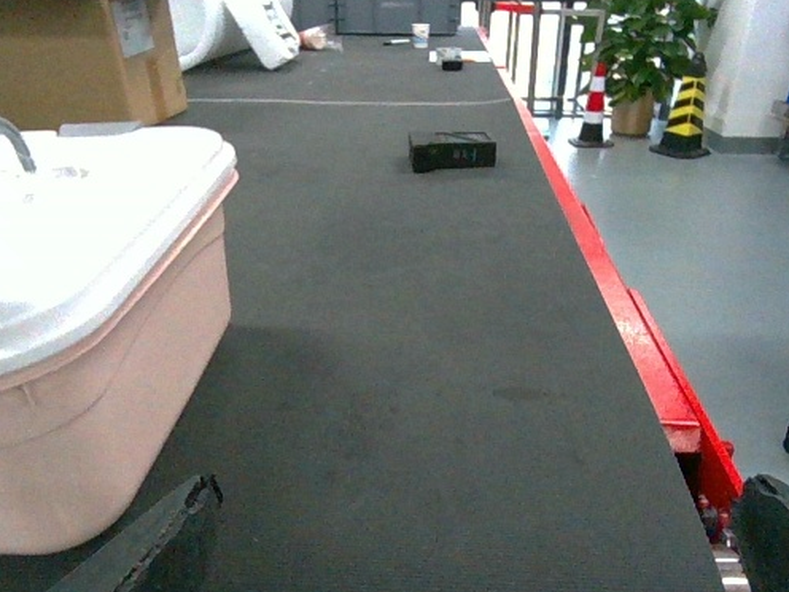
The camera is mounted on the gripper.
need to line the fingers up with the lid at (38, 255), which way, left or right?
The lid at (38, 255)? left.

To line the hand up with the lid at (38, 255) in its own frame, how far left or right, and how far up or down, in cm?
Move the gripper 20.6 cm to the left and 5.1 cm down.

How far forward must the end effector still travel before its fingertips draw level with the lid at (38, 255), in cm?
Roughly 22.8 cm.

